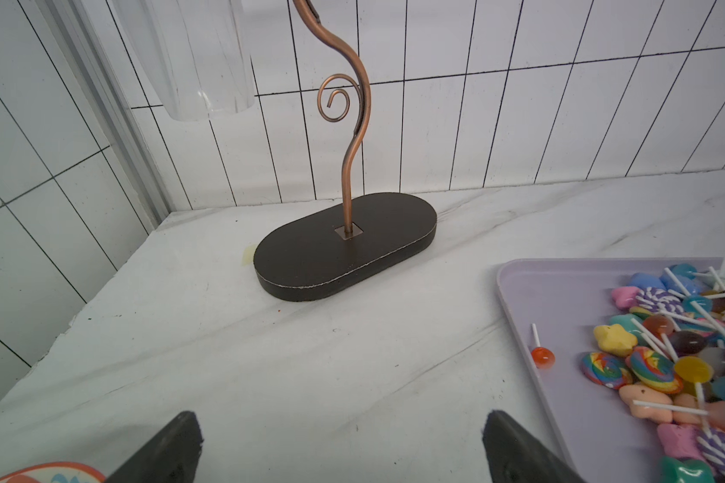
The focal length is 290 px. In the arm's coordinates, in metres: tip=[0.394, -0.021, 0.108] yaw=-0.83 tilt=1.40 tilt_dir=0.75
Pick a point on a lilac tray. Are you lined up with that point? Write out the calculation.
Lilac tray: pixel (555, 295)
Spot straight below the gripper: below the picture
Gap right in the picture ≈ 0.178 m
Gap up in the picture ≈ 0.133 m
Picture right, in the arm's axes = (cos(yaw), sin(yaw)) = (cos(-0.83), sin(-0.83)) = (0.675, -0.738)
Picture up, in the arm's axes = (-sin(yaw), cos(yaw)) = (0.738, 0.675)
Move = gap right · picture right + gap up · picture up = 0.178 · (0.675, -0.738) + 0.133 · (0.738, 0.675) = (0.218, -0.042) m
New position = tip + move = (0.394, -0.021) + (0.218, -0.042) = (0.612, -0.063) m
Length of the move = √(0.218² + (-0.042)²) = 0.222 m
Lined up (within 0.02 m)? 0.222 ≥ 0.02, so no
